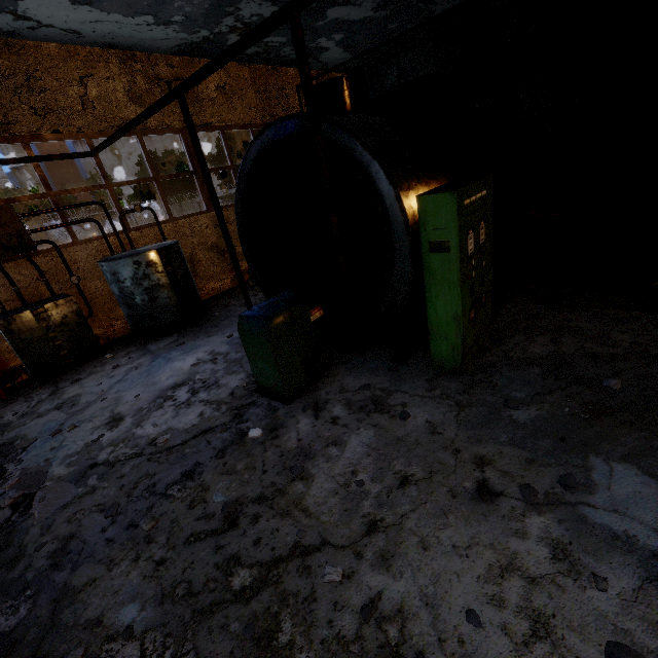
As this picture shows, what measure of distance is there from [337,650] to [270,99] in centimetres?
1484

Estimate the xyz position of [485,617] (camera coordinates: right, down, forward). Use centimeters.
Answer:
(106, 196, 223)

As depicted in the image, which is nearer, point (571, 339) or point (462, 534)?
point (462, 534)

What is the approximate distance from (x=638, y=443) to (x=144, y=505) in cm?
515

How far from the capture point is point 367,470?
351cm

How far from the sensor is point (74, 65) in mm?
7949

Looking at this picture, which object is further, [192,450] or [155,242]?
[155,242]

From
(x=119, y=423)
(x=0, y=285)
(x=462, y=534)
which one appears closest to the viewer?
(x=462, y=534)

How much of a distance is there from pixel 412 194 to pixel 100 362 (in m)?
7.98

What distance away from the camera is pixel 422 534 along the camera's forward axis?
2.81 meters

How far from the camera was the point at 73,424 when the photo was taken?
5.55 meters

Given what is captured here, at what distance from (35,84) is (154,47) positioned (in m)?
3.16

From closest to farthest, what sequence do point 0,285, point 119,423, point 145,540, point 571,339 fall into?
1. point 145,540
2. point 571,339
3. point 119,423
4. point 0,285

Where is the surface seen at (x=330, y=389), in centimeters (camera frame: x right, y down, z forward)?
(2, 91, 499)

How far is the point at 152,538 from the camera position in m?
3.30

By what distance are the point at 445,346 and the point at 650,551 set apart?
267 cm

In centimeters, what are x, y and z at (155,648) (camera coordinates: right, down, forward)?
(-129, 239, 246)

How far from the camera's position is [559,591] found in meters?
2.27

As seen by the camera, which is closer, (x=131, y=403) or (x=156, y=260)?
(x=131, y=403)

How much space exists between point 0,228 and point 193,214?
15.5ft

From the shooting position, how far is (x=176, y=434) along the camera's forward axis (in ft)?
15.6

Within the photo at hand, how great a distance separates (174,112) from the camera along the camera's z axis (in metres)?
9.77

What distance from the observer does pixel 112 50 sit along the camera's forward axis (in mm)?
8469
